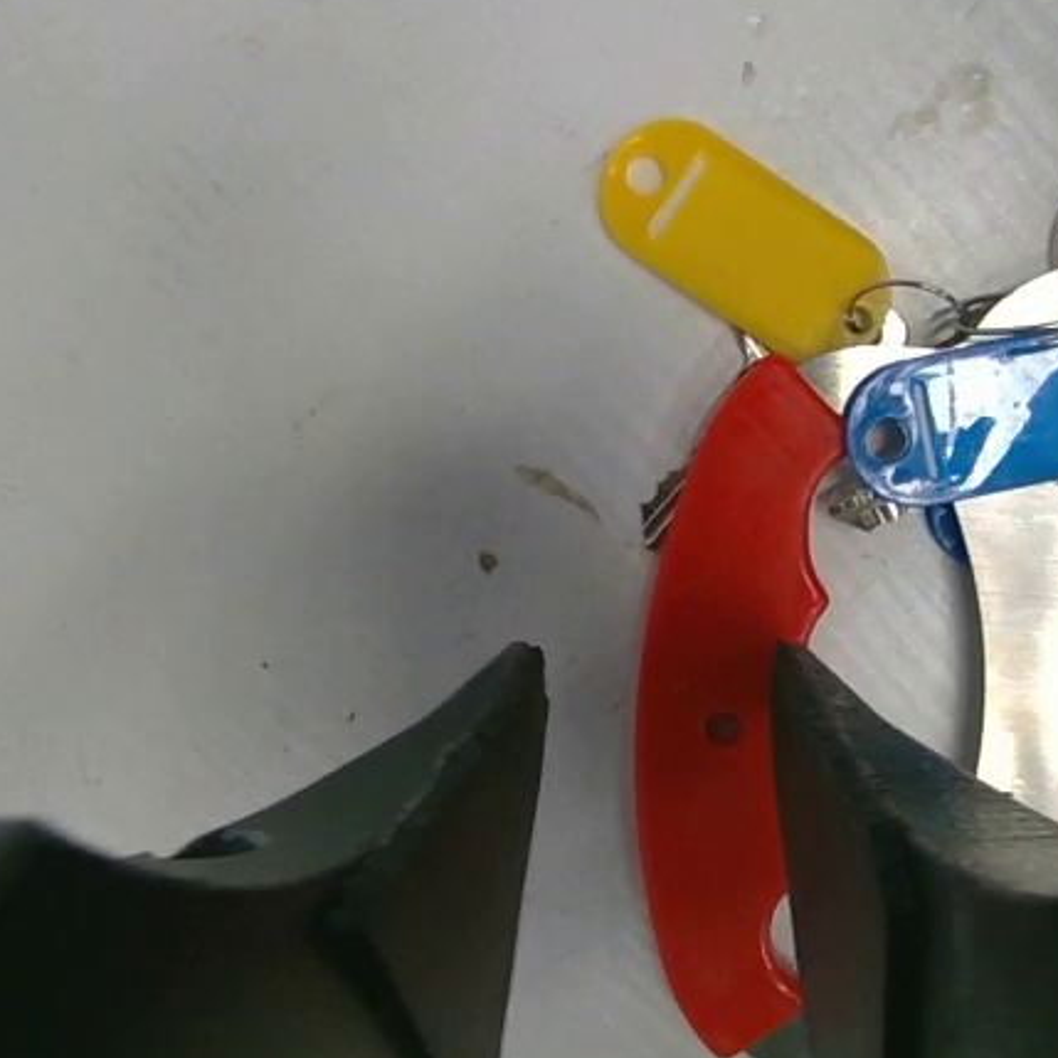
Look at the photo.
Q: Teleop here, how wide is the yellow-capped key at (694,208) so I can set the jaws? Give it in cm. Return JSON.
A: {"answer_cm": 2}
